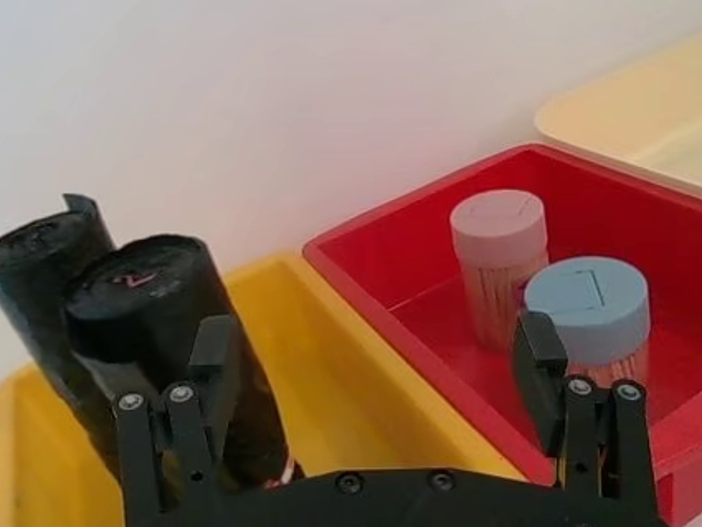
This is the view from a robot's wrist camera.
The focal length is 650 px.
**depth from camera for the garbage bag at (x=164, y=347)
A: 2.4 in
B: 14.5 in
C: 8.0 in
D: 4.4 in**
C: 8.0 in

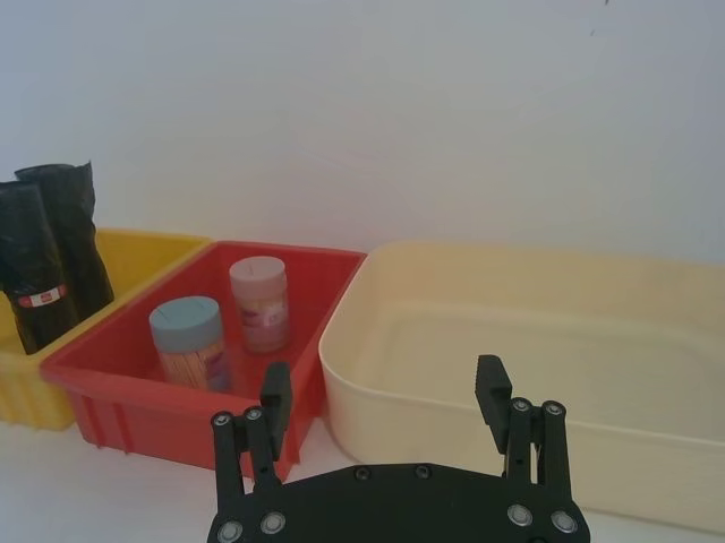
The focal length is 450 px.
**depth from camera for the point at (x=600, y=296)
A: 55.8 in
B: 9.7 in
C: 17.4 in
D: 31.1 in**
C: 17.4 in

